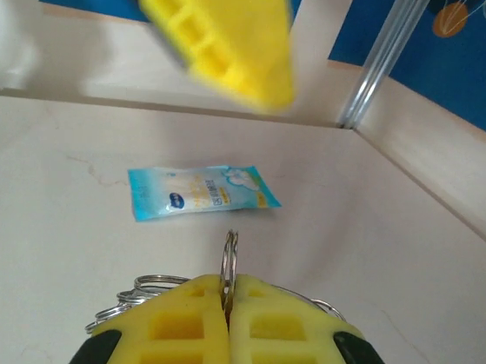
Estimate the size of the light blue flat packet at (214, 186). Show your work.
Physical span ≈ 17.5 cm
Edges: (131, 195), (265, 182)
Span in pixels = sqrt((265 - 131)^2 + (195 - 182)^2) = 135 px
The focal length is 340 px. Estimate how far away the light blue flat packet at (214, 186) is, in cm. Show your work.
Distance = focal length * physical span / span in pixels = 340 * 17.5 / 135 = 44.1 cm
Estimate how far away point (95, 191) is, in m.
0.376
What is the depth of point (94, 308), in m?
0.267
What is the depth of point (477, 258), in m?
0.477
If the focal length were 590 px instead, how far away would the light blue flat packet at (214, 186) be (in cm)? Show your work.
Distance = focal length * physical span / span in pixels = 590 * 17.5 / 135 = 76.5 cm
